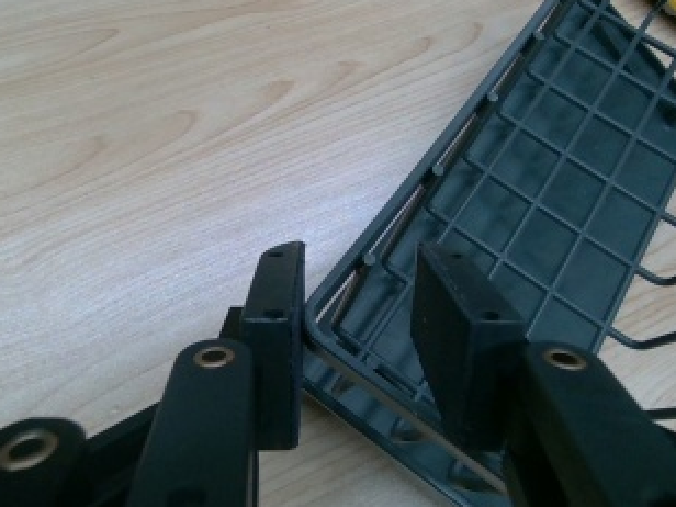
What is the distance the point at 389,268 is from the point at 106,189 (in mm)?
127

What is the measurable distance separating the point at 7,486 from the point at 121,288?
0.482 feet

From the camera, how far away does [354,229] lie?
0.698 feet

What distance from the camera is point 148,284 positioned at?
0.190m

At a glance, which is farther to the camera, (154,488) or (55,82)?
(55,82)

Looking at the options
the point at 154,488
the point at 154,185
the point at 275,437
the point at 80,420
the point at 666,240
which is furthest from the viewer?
the point at 666,240

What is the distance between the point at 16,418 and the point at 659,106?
0.330 metres

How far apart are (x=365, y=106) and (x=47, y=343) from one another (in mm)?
177

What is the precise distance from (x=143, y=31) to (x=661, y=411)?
0.954 ft

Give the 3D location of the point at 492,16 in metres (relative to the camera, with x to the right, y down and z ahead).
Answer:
(0.088, -0.136, 0.276)

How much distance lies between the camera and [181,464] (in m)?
0.052

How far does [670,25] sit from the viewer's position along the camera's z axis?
29.4 cm

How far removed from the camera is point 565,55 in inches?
9.22

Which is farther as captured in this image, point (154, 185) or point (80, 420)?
point (154, 185)

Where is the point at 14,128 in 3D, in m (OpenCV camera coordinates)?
(-0.146, -0.057, 0.206)

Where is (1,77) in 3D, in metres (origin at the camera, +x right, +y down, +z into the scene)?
(-0.159, -0.083, 0.215)

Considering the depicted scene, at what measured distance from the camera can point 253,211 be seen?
0.209m

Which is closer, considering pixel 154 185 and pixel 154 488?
pixel 154 488

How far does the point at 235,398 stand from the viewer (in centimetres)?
6.3

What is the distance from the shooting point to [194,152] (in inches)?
8.48

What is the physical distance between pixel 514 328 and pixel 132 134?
196 mm

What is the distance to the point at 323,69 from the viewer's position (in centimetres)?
24.4

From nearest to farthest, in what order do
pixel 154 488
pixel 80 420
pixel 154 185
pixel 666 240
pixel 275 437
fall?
pixel 154 488 → pixel 275 437 → pixel 80 420 → pixel 154 185 → pixel 666 240
